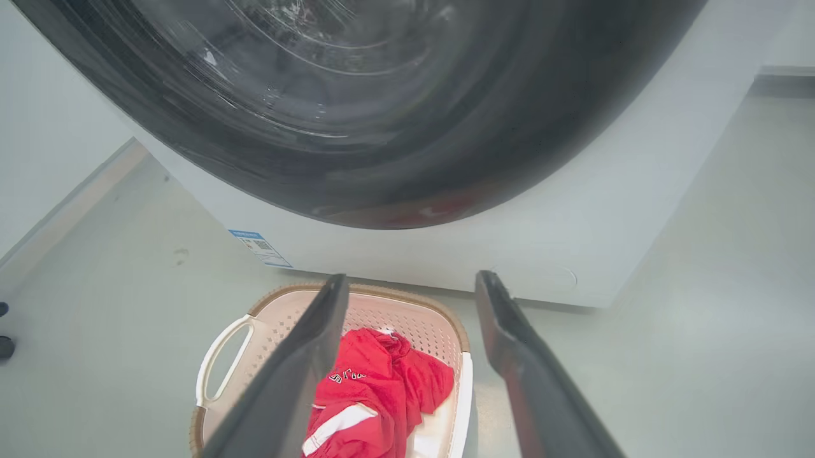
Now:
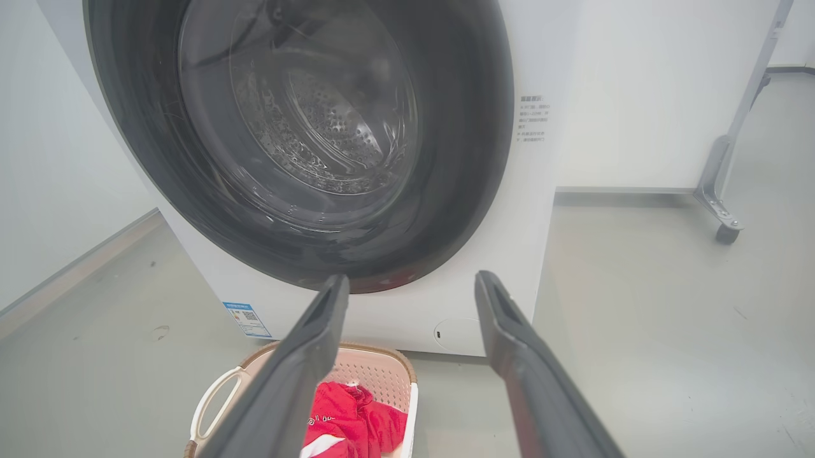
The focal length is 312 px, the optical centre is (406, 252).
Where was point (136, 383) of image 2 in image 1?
[158, 315]
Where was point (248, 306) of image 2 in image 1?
[258, 235]
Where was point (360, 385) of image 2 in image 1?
[396, 333]
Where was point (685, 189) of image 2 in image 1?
out of view
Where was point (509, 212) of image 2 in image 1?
[672, 97]
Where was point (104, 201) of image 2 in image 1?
[104, 106]
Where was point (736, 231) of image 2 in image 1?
out of view
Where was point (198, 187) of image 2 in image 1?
[128, 72]
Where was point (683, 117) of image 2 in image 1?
out of view
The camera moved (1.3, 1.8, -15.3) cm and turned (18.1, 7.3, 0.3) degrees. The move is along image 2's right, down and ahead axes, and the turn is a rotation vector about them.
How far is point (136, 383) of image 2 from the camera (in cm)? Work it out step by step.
Match in image 1: (158, 315)
Lens distortion: too large to triangulate
Estimated depth ≈ 57.7 cm
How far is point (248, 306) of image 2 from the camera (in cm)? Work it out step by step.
Match in image 1: (258, 235)
Lens distortion: small
Corrected for the turn = (258, 235) rotated by (-18.1, -7.3, -0.3) degrees = (199, 339)
Disparity in x = 199 - 248 = -49 px
Pixels from centre = 199 - 406 = -207 px
Depth = (focal length × move right - pixels from centre × move ahead) / disparity = (312 × 1.3 - (-207) × (-15.3)) / (-49) = (405.6 - 3167.1) / (-49) = -2761.5 / (-49) = 56.4 cm
